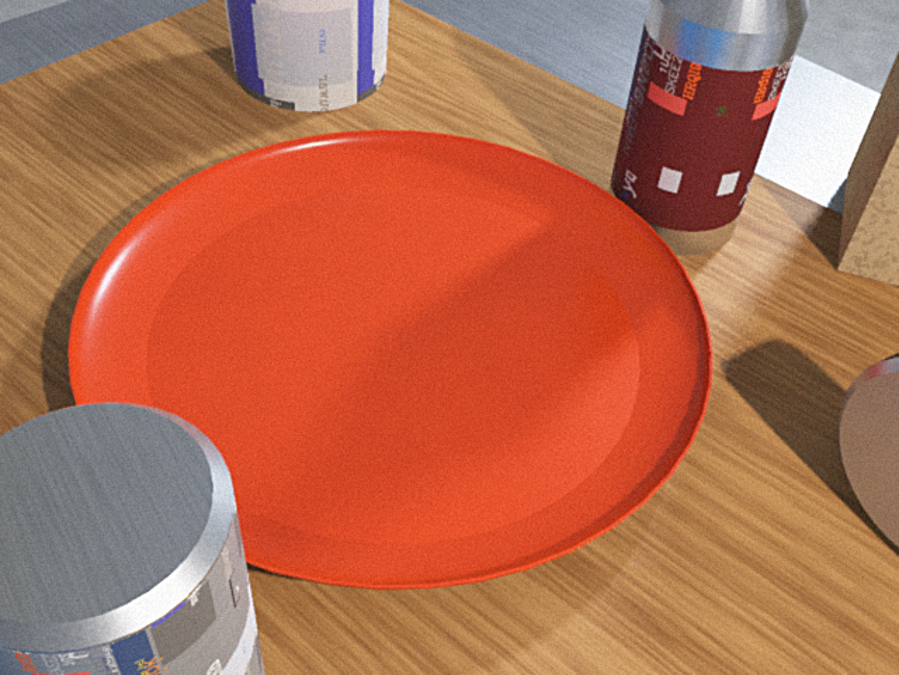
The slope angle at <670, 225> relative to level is 89 deg.
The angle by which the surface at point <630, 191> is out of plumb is 0 deg.
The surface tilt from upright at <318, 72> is 2 deg.
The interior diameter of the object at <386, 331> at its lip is 10.3 inches.
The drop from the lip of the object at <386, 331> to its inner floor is 0.6 inches.
